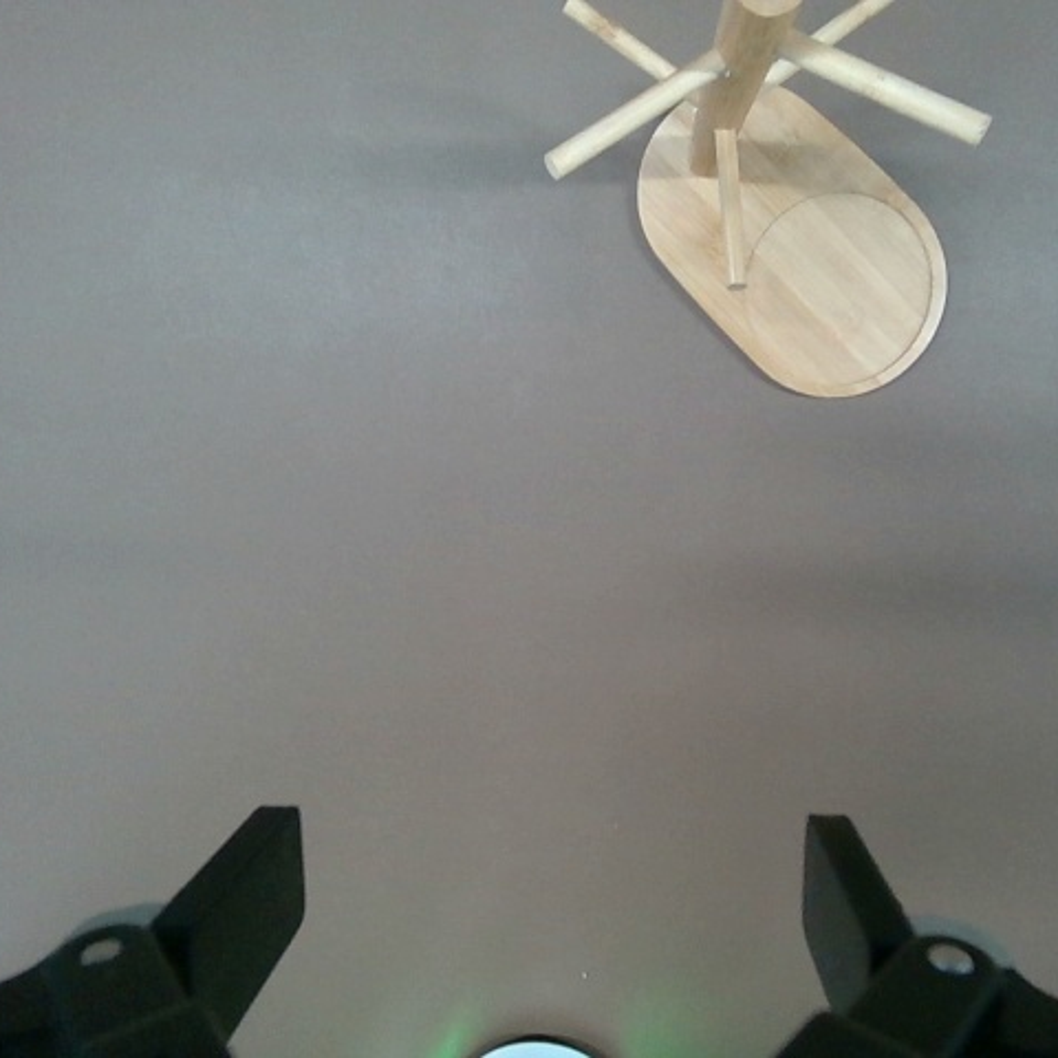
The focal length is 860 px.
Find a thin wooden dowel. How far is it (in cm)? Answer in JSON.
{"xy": [838, 67], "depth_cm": 28.9}
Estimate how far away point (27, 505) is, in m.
0.61
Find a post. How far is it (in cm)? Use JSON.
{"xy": [746, 67], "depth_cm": 30.9}
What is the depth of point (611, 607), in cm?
61.0
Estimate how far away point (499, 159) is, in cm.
54.2
